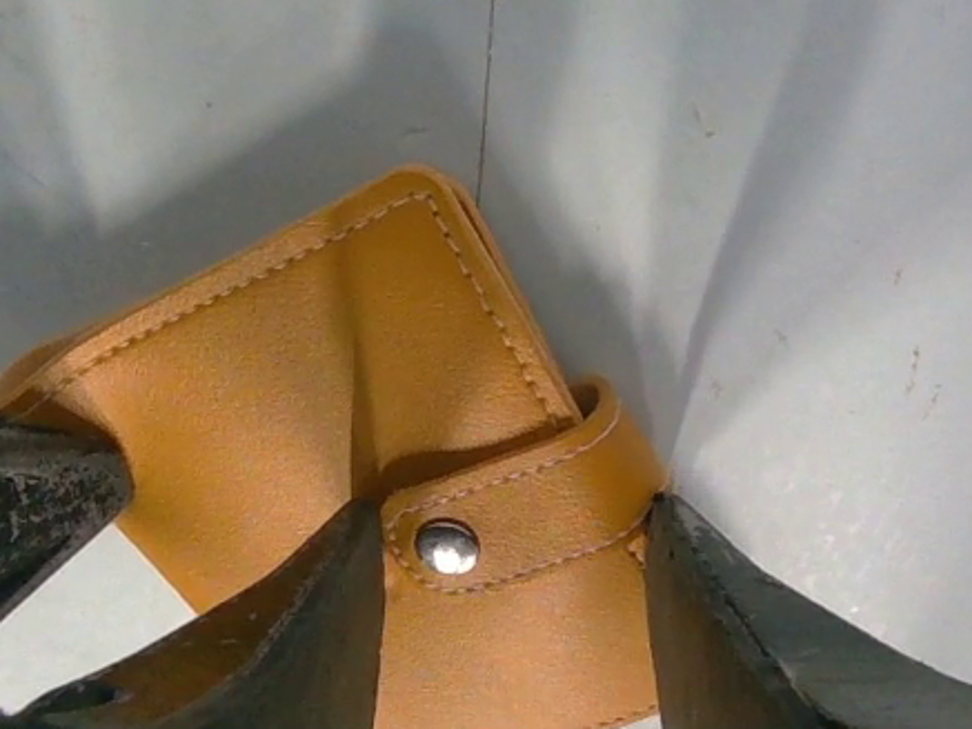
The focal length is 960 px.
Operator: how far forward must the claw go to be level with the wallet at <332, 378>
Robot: The along-axis distance from the fingertips to the wallet at <332, 378> works out to 5 mm.
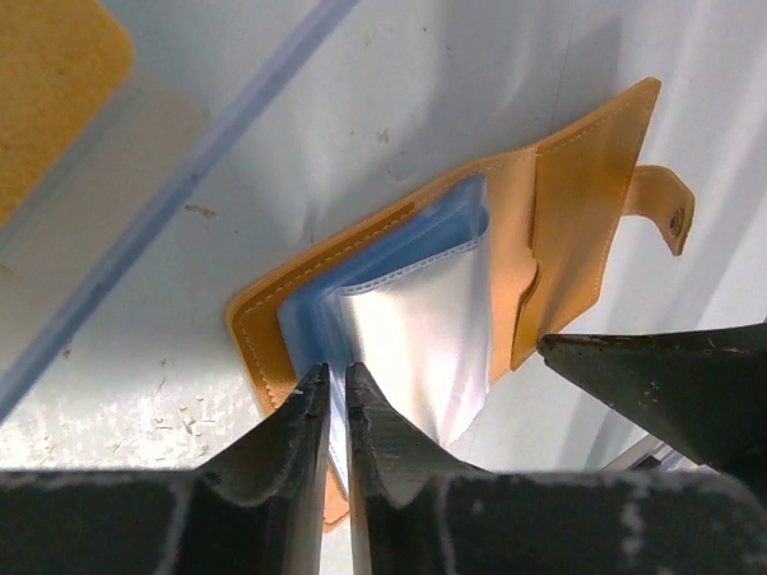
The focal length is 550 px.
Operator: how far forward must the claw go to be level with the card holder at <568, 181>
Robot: The along-axis distance from the fingertips to the card holder at <568, 181> works out to 65 mm.
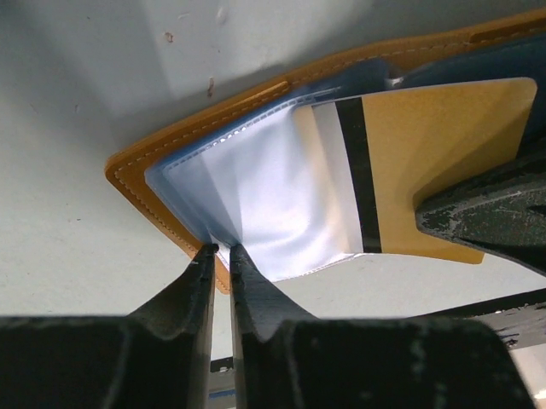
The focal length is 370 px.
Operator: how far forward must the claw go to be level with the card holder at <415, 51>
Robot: The along-axis distance from the fingertips to the card holder at <415, 51> works out to 8 mm.
